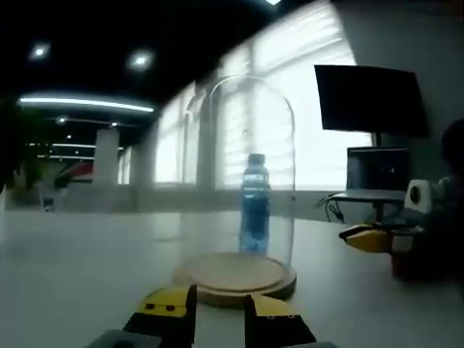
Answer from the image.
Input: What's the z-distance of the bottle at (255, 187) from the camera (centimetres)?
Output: around 24.7 cm
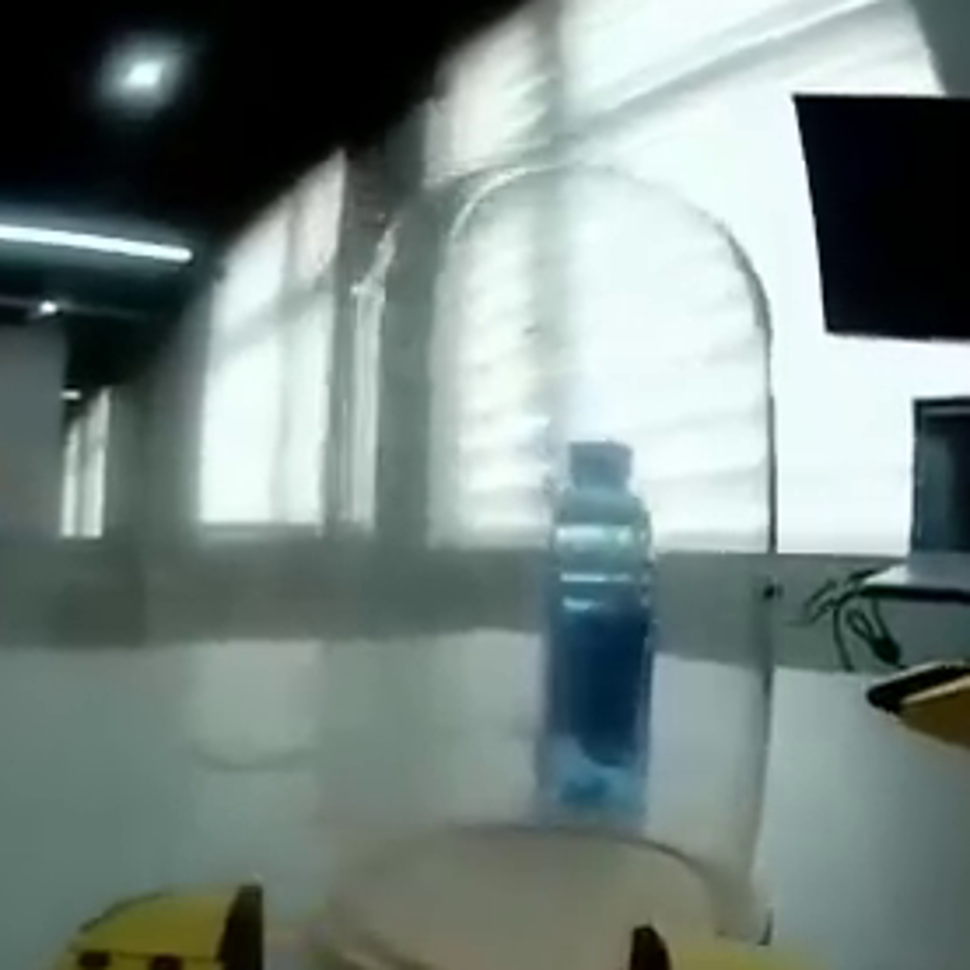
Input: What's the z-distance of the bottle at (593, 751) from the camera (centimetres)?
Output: around 23.7 cm
